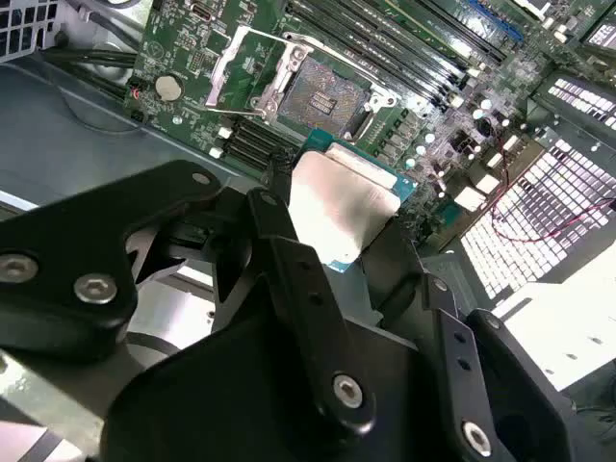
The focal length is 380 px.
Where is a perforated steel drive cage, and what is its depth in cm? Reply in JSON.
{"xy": [554, 197], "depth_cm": 34.4}
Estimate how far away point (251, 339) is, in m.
0.07
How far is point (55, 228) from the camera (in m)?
0.07
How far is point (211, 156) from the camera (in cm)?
34.2
